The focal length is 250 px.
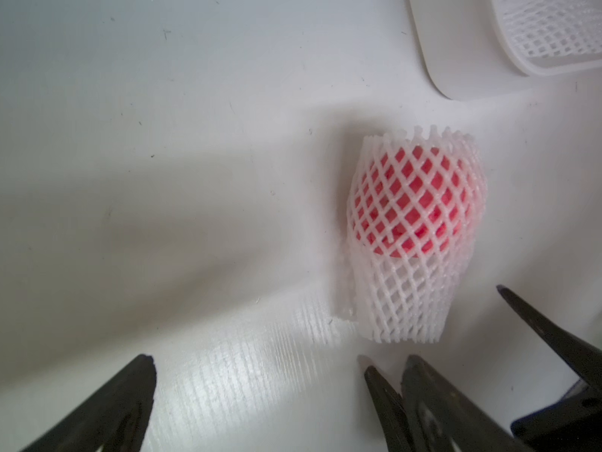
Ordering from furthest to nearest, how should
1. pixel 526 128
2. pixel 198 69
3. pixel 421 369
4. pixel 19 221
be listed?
pixel 526 128
pixel 198 69
pixel 19 221
pixel 421 369

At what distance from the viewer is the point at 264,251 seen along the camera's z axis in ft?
0.54

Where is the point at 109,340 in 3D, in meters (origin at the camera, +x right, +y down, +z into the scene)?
(-0.103, 0.057, 0.127)

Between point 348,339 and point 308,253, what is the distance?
0.225 ft

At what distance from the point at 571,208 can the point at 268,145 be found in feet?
1.26

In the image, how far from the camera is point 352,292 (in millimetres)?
193

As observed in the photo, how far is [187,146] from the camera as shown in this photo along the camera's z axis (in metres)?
0.14

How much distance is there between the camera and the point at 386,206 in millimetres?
153

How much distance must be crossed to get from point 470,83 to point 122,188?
0.876ft

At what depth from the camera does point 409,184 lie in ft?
0.49

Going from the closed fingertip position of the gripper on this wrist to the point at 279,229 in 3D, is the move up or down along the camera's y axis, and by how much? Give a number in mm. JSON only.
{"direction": "up", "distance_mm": 47}

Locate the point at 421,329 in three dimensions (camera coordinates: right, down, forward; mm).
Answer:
(79, 65, 177)

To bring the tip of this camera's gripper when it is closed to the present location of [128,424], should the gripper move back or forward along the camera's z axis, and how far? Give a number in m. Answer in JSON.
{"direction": "back", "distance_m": 0.018}

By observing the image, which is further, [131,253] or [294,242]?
[294,242]

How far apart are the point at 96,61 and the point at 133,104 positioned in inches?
1.07

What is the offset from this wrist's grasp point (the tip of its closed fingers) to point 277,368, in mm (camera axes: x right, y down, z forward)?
(-8, 38, 71)

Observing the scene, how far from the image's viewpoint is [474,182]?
0.15 meters

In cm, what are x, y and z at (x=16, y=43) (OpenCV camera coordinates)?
(-14.2, -8.5, 11.2)

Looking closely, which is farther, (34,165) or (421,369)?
(34,165)

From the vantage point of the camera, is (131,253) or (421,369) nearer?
(421,369)

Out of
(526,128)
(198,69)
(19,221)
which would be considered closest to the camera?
(19,221)

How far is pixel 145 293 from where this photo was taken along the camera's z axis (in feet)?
0.44

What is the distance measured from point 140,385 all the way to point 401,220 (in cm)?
14.2

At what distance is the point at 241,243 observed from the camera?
157 millimetres

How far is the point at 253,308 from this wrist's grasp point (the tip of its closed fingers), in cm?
6.9

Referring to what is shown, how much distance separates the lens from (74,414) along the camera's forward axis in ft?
0.20

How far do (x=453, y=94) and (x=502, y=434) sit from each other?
0.25 m
